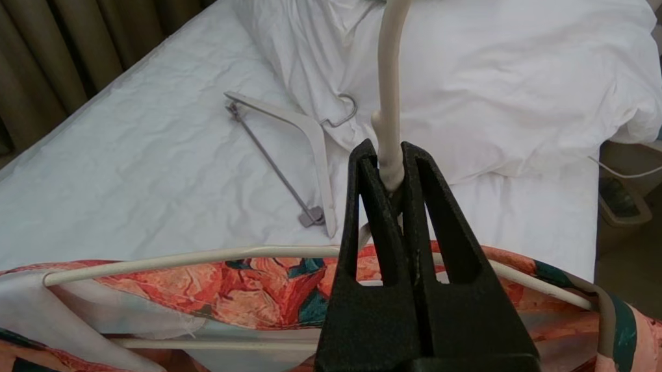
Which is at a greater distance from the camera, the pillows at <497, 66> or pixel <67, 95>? pixel <67, 95>
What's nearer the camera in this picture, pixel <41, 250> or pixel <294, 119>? pixel <41, 250>
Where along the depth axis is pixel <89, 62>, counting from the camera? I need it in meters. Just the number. 1.578
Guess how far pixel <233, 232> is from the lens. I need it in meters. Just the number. 0.848
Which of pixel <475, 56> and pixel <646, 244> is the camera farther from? pixel <646, 244>
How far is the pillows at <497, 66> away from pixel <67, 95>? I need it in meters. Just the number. 1.494
